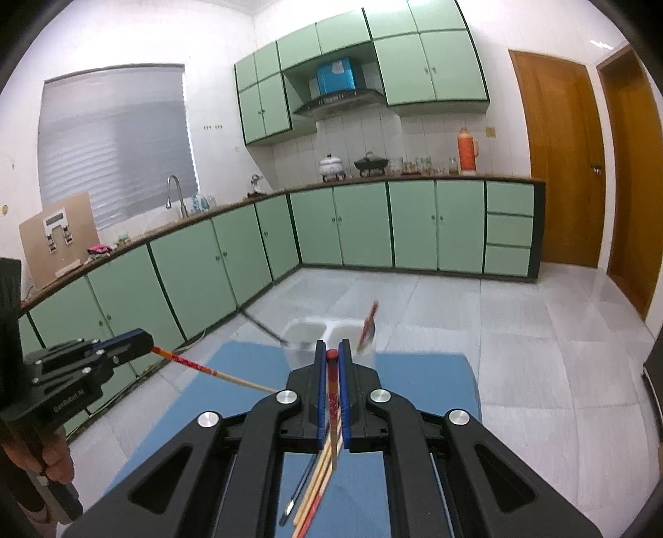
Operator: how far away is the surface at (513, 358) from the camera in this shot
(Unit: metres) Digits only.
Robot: 0.96
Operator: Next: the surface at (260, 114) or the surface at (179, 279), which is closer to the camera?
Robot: surface at (179, 279)
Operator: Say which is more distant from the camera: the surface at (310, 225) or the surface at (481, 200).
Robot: surface at (310, 225)
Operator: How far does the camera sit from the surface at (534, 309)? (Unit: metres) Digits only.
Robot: 1.23
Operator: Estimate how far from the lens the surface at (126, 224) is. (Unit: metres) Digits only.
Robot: 1.38
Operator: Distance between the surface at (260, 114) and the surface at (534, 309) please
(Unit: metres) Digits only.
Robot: 2.82
